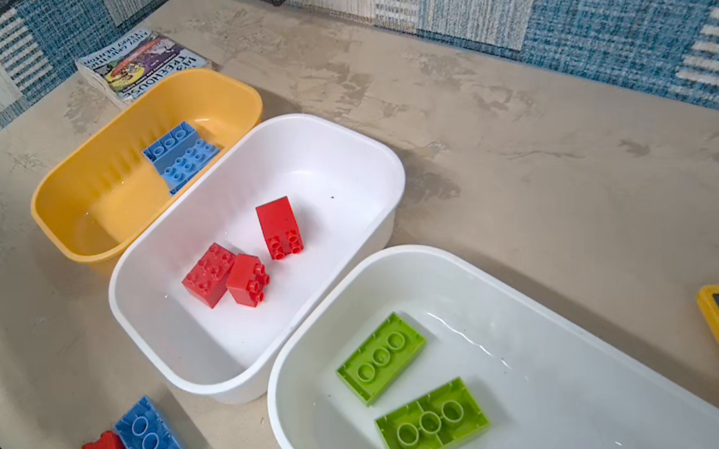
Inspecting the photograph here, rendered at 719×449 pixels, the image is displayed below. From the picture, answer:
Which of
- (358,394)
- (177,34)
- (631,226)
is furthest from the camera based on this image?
(177,34)

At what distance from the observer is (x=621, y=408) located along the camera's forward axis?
28.3 cm

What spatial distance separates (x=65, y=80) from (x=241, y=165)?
18.10 inches

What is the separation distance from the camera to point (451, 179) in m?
0.436

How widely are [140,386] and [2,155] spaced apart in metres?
0.449

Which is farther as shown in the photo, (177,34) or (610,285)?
(177,34)

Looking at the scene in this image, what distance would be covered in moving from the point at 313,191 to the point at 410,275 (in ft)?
0.501

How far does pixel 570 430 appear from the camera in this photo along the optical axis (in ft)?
0.997

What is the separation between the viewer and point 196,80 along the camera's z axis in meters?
0.482

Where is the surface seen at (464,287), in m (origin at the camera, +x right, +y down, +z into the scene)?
(0.067, 0.041, 0.313)

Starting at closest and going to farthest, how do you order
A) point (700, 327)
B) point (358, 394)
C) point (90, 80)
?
1. point (358, 394)
2. point (700, 327)
3. point (90, 80)

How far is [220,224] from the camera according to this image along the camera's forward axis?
40.6cm

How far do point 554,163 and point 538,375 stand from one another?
0.652 feet

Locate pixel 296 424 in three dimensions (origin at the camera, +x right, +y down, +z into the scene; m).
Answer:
(-0.042, 0.123, 0.274)

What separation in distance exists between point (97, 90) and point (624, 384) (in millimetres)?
692

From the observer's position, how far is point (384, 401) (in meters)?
0.317

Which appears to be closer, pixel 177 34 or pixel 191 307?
pixel 191 307

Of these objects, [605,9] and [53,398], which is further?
[605,9]

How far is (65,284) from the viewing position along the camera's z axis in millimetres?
395

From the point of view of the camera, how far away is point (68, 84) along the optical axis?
618mm

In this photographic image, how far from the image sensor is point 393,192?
1.180 ft

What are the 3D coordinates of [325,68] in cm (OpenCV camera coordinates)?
(-4.9, -18.6, 56.1)

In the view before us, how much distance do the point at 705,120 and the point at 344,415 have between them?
1.307 feet
